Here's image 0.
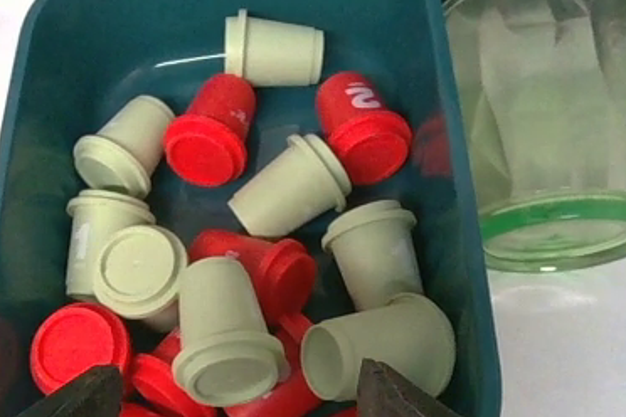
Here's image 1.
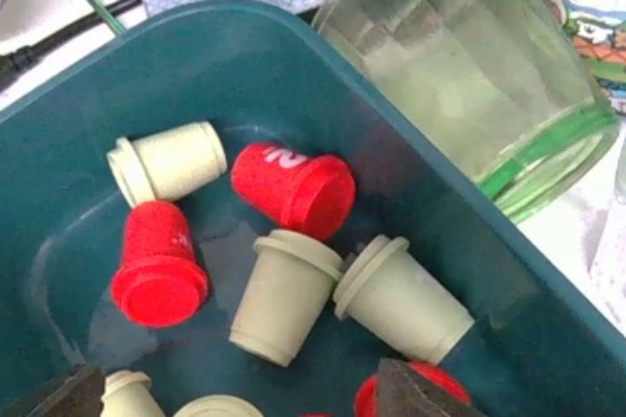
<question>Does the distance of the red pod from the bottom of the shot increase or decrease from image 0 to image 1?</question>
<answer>decrease</answer>
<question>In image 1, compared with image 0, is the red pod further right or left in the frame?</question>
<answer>left</answer>
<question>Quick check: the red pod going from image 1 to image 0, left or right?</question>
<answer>right</answer>
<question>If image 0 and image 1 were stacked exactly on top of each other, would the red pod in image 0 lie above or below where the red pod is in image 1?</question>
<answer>above</answer>
